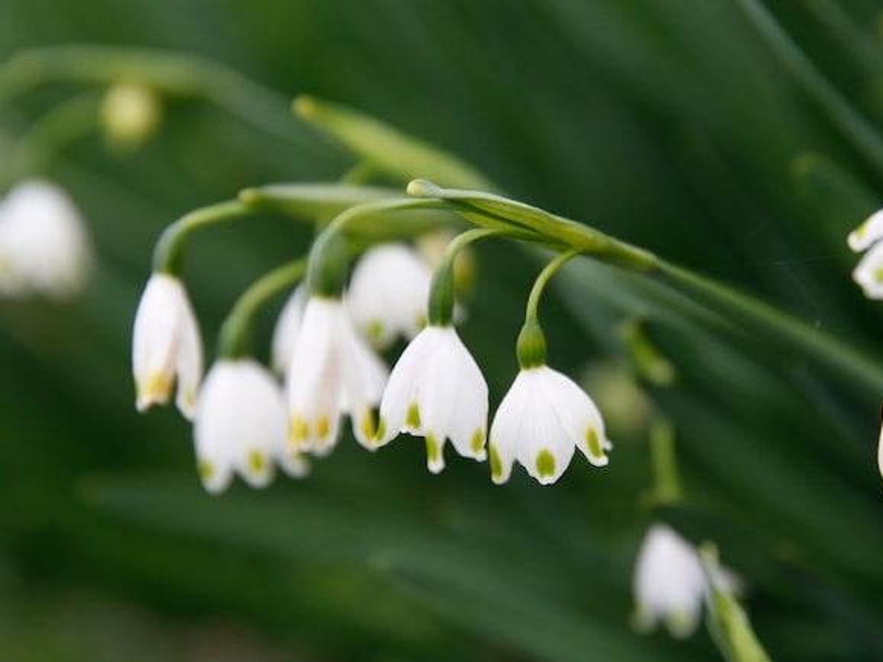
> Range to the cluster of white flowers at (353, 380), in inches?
It's roughly 8 in from the lens.
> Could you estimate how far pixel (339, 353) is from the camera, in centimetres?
That's 20 cm.
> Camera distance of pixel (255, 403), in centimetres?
The camera is 23 cm from pixel (255, 403).
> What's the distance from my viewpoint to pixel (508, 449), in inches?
Its depth is about 8 in.
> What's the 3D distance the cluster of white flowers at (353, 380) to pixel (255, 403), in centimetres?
The distance is about 3 cm.
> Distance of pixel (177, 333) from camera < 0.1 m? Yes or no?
no
